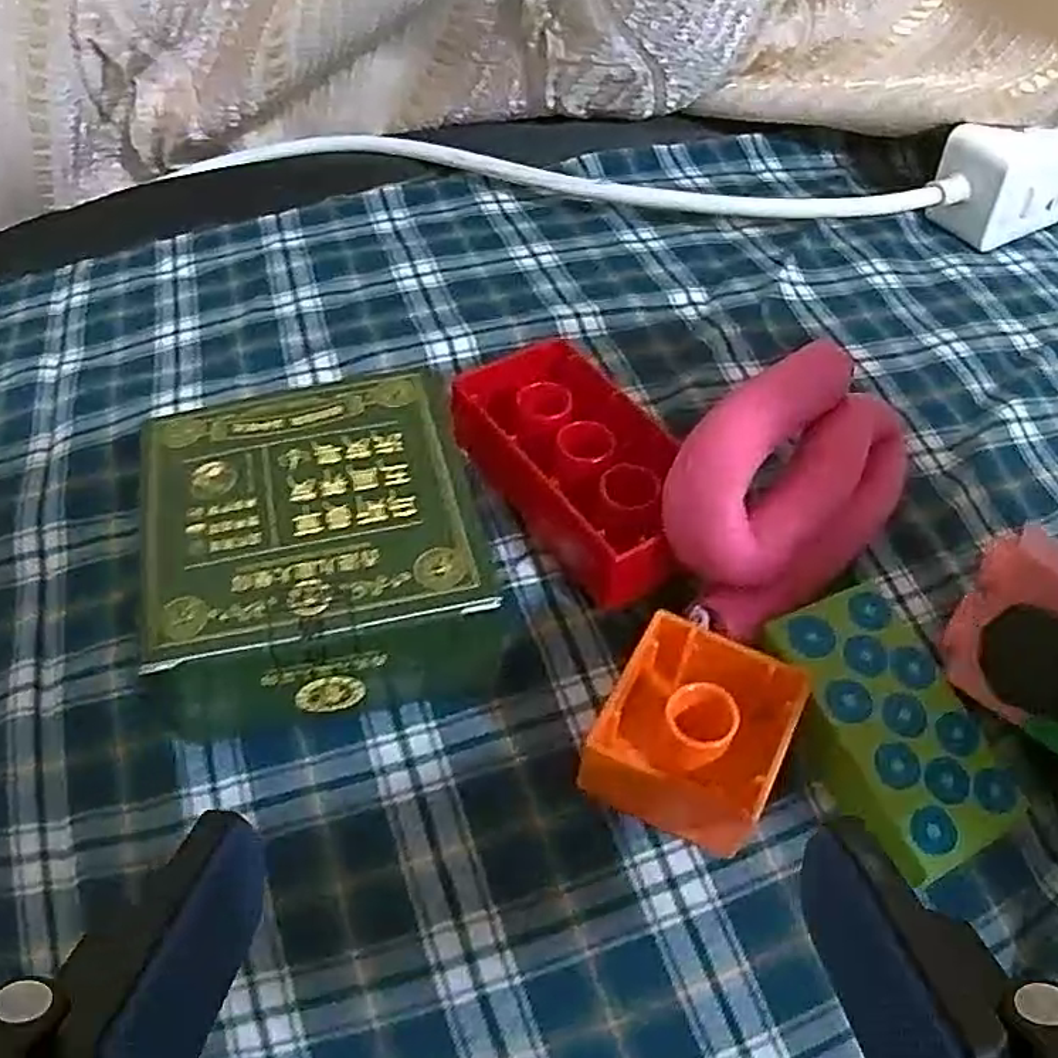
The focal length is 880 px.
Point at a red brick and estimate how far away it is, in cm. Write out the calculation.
Pixel: (572, 465)
Edge pixels: (518, 518), (644, 408)
Apparent size = sqrt((644 - 518)^2 + (518 - 408)^2) = 167 px
Real size ≈ 3.8 cm
Distance = focal length * real size / apparent size = 880 * 3.8 / 167 = 20.0 cm
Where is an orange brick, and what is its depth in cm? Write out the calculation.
Pixel: (694, 725)
Edge pixels: (649, 827), (736, 642)
Apparent size = sqrt((736 - 649)^2 + (827 - 642)^2) = 204 px
Real size ≈ 3.6 cm
Distance = focal length * real size / apparent size = 880 * 3.6 / 204 = 15.5 cm
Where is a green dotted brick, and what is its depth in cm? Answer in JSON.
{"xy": [902, 746], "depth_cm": 15.1}
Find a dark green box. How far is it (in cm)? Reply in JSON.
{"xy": [312, 552], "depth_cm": 15.4}
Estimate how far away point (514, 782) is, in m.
0.162
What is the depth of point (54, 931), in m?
0.138
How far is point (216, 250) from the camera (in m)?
0.270
